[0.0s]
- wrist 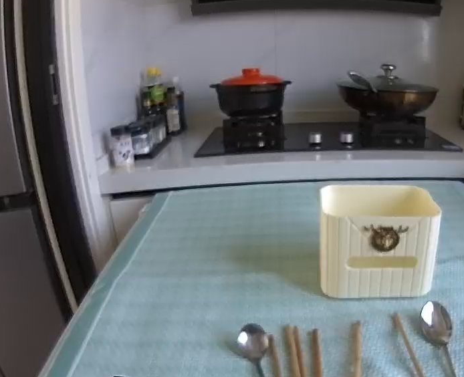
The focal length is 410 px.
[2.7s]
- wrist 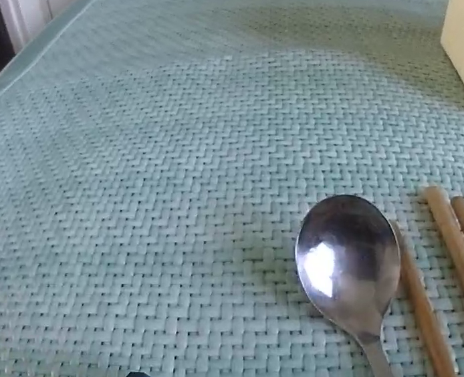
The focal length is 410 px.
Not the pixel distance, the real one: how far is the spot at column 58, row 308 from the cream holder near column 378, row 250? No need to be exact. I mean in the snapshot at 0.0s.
99 cm
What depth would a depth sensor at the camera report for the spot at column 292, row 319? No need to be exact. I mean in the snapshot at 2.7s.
13 cm
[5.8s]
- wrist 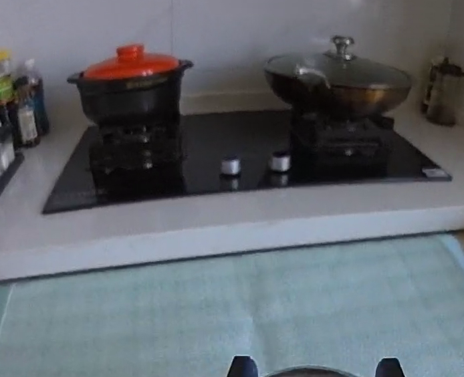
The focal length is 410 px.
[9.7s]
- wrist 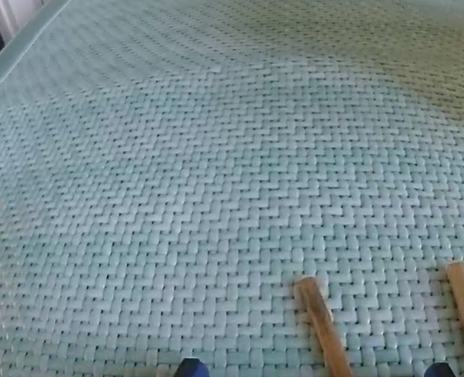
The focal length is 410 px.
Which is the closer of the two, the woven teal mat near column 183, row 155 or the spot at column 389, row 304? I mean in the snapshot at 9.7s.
The spot at column 389, row 304
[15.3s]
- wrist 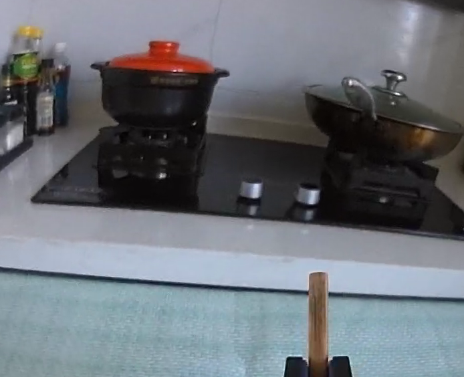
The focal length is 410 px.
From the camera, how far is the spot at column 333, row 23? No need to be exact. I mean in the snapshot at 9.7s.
25 cm
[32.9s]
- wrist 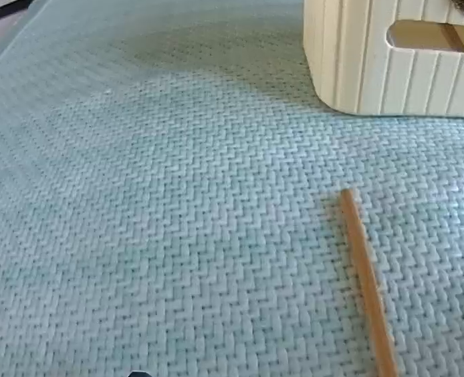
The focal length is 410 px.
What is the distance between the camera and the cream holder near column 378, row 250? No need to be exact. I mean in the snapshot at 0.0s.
50 cm
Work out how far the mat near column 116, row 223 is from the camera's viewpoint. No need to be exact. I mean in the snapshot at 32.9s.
21 cm
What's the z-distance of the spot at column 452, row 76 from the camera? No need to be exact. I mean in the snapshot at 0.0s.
140 cm
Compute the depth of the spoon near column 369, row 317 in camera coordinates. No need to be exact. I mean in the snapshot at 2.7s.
12 cm
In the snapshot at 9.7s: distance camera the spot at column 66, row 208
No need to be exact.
17 cm
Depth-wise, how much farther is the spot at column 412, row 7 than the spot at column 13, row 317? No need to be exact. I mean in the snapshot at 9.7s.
13 cm
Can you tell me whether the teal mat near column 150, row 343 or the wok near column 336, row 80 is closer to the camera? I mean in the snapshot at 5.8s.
The teal mat
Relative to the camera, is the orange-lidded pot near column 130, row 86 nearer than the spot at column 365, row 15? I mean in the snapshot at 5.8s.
Yes
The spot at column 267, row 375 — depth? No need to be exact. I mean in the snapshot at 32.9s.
14 cm
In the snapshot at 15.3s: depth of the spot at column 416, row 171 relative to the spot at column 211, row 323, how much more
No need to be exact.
28 cm
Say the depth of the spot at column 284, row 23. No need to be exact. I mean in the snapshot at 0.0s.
143 cm
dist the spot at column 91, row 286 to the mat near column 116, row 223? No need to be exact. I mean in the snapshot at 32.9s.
4 cm
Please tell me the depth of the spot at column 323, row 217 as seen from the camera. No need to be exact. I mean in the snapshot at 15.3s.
60 cm
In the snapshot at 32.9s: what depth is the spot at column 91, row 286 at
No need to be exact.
18 cm
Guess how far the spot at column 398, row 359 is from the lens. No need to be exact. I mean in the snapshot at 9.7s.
11 cm
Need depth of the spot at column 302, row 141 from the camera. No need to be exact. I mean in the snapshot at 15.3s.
100 cm
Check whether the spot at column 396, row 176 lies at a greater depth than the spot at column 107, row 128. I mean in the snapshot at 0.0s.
No
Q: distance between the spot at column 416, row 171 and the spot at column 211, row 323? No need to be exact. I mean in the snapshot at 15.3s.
50 cm
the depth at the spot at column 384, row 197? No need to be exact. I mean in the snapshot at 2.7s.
16 cm
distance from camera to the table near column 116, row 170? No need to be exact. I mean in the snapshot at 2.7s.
20 cm
